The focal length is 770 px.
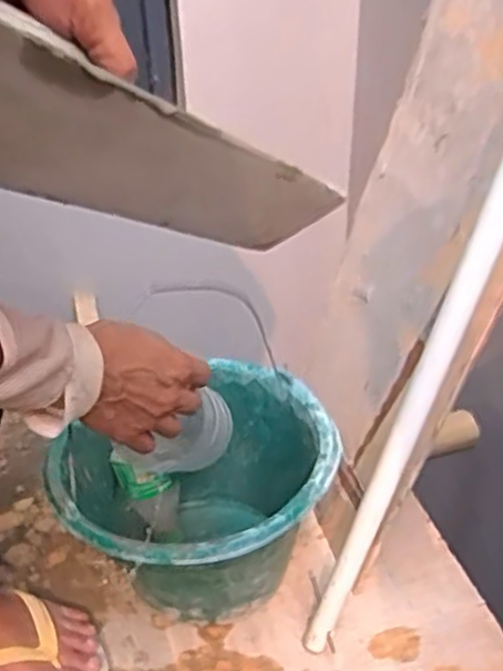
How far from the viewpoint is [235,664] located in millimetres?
698

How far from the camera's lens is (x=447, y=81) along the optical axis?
2.296ft

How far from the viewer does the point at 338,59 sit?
1.362m

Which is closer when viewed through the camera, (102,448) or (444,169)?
(444,169)

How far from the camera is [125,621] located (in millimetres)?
749

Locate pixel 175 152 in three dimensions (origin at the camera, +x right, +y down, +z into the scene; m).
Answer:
(-0.044, -0.100, 0.465)

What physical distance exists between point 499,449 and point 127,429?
2.300 feet

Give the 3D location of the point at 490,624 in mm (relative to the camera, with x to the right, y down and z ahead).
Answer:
(231, 280, 721)

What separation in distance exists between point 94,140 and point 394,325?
37.7 cm

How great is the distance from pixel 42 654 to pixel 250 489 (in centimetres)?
28.2

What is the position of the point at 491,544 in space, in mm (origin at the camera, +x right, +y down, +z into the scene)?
(354, 310, 1123)

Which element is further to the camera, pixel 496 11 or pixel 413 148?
pixel 413 148

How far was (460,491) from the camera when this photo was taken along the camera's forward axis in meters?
1.181

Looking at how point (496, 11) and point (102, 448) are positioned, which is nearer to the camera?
point (496, 11)

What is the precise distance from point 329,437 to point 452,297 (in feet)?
0.627

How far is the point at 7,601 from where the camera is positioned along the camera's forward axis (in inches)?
27.95

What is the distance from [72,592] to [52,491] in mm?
163

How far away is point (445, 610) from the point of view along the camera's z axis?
0.737m

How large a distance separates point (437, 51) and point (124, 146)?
0.372 metres

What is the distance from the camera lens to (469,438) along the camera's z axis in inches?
46.18

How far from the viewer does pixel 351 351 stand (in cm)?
80.2
